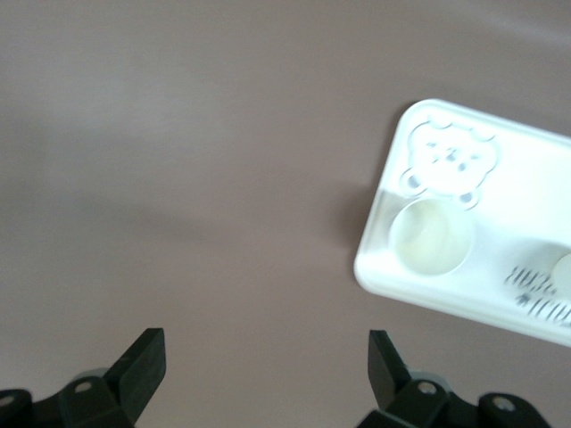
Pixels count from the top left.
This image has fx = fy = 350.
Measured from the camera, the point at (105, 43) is 374 mm away.
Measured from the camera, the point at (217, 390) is 429 mm away.
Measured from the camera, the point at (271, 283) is 408 mm away.
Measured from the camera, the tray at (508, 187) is 384 mm away.
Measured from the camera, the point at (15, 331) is 424 mm away.
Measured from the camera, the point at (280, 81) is 376 mm away.
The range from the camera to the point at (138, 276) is 411 mm.
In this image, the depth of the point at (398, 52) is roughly 369 mm.
